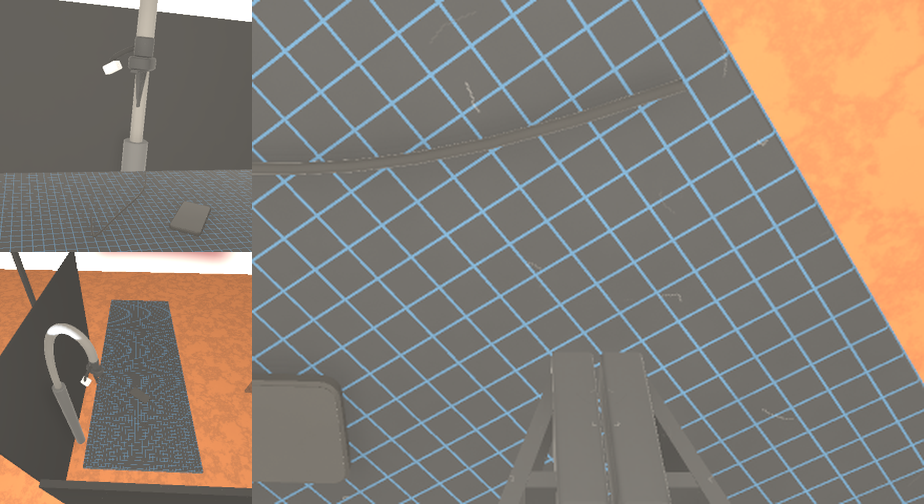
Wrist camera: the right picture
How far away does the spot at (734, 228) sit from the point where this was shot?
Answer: approximately 33.7 centimeters
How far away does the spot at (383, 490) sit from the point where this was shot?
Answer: approximately 40.8 centimeters
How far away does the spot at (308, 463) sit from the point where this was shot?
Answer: approximately 38.3 centimeters
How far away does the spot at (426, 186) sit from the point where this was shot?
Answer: approximately 31.8 centimeters
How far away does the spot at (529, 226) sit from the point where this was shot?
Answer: approximately 33.0 centimeters
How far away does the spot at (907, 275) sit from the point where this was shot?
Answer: approximately 144.6 centimeters
